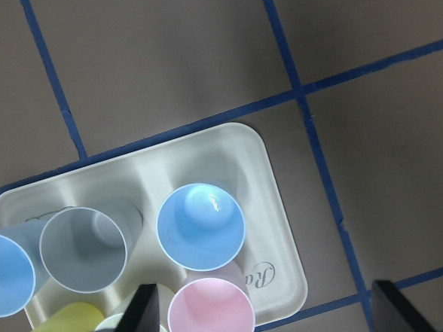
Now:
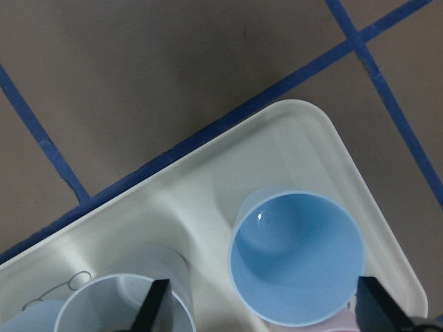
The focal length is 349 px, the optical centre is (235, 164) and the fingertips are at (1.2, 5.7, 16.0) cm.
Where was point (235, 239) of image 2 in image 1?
[167, 206]
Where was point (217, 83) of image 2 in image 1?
[192, 99]
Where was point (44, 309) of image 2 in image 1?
[38, 224]
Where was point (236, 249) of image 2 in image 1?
[172, 214]
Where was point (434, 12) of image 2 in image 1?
[362, 84]
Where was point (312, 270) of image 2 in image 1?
[220, 242]
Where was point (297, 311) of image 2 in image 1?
[196, 262]
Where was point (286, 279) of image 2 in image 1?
[201, 243]
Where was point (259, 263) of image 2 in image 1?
[190, 229]
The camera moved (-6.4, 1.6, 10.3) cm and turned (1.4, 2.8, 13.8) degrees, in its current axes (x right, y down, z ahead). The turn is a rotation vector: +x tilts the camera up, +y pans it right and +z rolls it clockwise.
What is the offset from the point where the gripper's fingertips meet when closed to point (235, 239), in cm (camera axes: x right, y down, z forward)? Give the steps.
Same point in image 1: (167, 206)
Lens distortion: small
With the camera's turn undone = (167, 206) rotated by (-1.4, -2.8, -13.8) degrees = (162, 232)
Parallax in x = 162 - 235 = -73 px
Pixels from centre = 162 - 235 = -73 px
Depth = (focal length * move right - pixels from centre * move ahead) / parallax = (349 * (-6.4) - (-73) * 10.3) / (-73) = (-2233.6 - (-751.9)) / (-73) = -1481.7 / (-73) = 20.3 cm
Right of the camera = (x - centre x) * depth / focal length = (235 - 235) * 20.3 / 349 = 0.0 cm
Down from the camera = (y - centre y) * depth / focal length = (239 - 164) * 20.3 / 349 = 4.4 cm
Offset = (right, down, depth) - fingertips = (0.0, 4.4, 20.3) - (1.2, 5.7, 16.0) = (-1.2, -1.3, 4.3) cm
Between the fingers? no
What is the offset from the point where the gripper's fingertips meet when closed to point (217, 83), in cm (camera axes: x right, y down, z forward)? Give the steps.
Same point in image 1: (192, 99)
Lens distortion: small
With the camera's turn undone = (192, 99) rotated by (-1.4, -2.8, -13.8) degrees = (162, 121)
Parallax in x = 162 - 217 = -55 px
Pixels from centre = 162 - 235 = -73 px
Depth = (focal length * move right - pixels from centre * move ahead) / parallax = (349 * (-6.4) - (-73) * 10.3) / (-55) = (-2233.6 - (-751.9)) / (-55) = -1481.7 / (-55) = 26.9 cm
Right of the camera = (x - centre x) * depth / focal length = (217 - 235) * 26.9 / 349 = -1.4 cm
Down from the camera = (y - centre y) * depth / focal length = (83 - 164) * 26.9 / 349 = -6.2 cm
Offset = (right, down, depth) - fingertips = (-1.4, -6.2, 26.9) - (1.2, 5.7, 16.0) = (-2.6, -11.9, 10.9) cm
Between the fingers? no
